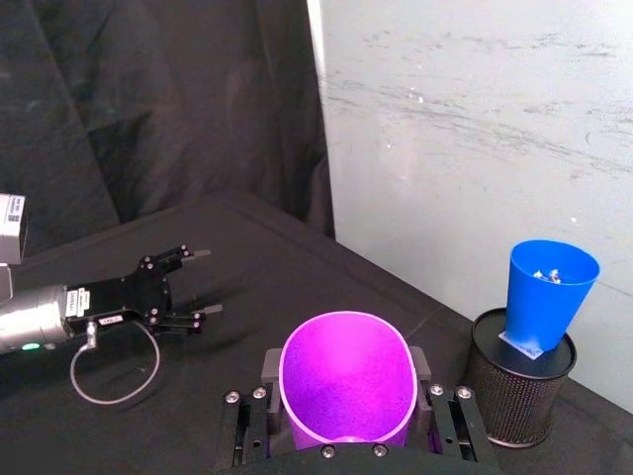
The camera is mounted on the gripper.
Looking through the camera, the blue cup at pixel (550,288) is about 28.8 centimeters away.
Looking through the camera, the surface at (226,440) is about 12.4 centimeters away.
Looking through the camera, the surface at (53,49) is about 63.0 centimeters away.
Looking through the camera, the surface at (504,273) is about 74.6 centimeters away.
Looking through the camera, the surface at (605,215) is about 56.2 centimeters away.
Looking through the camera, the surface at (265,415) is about 13.3 centimeters away.
